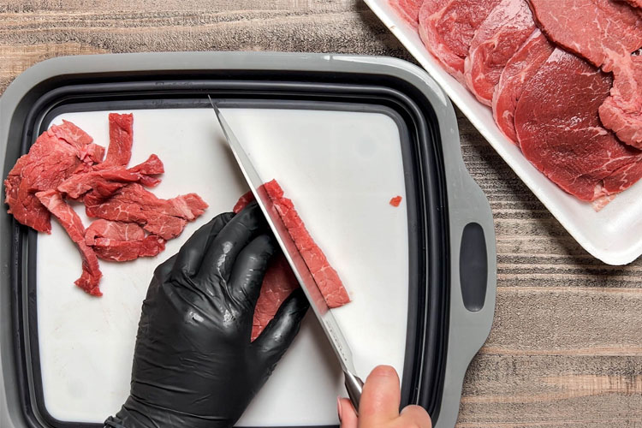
The chef's knife near <295, 263> sits 38 centimeters from the camera.
Along the camera's viewing axis, the raw steak near <270, 282> is 40 centimeters out.
The estimated depth of the pile of beef strip near <98, 193> from the camera is 40 centimeters.
The camera is separated from the spot at <192, 80> by 40 centimeters.
